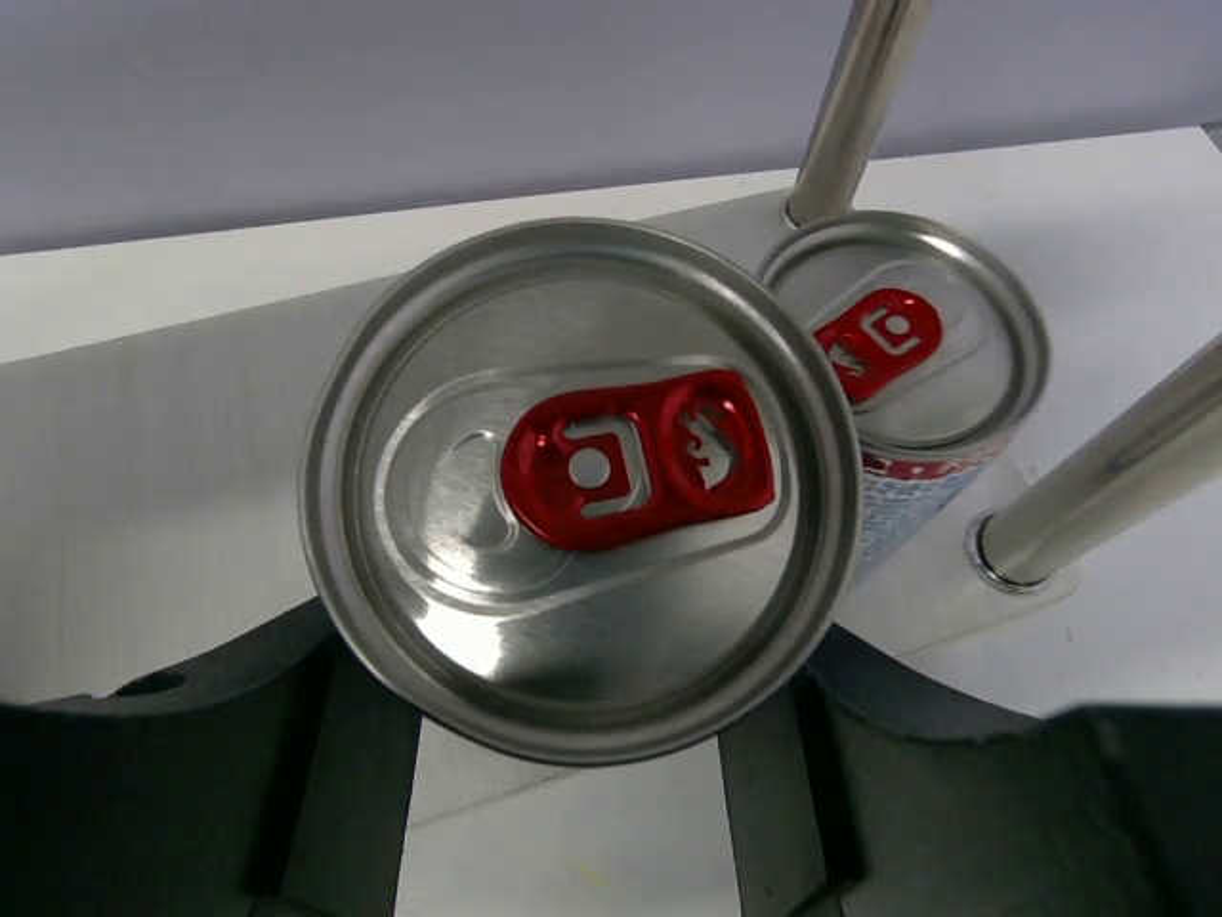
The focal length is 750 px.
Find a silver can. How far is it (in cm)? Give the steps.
Position in the image: (575, 543)
Opposite edges: (325, 386), (836, 595)
Size in the image = √((836 − 325)² + (595 − 386)²) = 552 px
True size ≈ 5.5 cm
Distance from the camera = focal length × true size ÷ size in the image = 750 × 5.5 ÷ 552 = 7.5 cm
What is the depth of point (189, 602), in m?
0.233
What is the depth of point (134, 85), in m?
0.313
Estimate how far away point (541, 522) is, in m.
0.071
